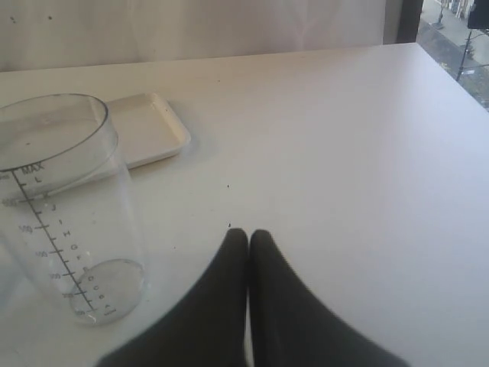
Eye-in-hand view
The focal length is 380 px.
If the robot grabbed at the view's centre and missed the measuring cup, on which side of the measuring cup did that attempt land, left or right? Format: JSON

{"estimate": "right"}

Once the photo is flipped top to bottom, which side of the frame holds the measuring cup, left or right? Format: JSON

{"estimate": "left"}

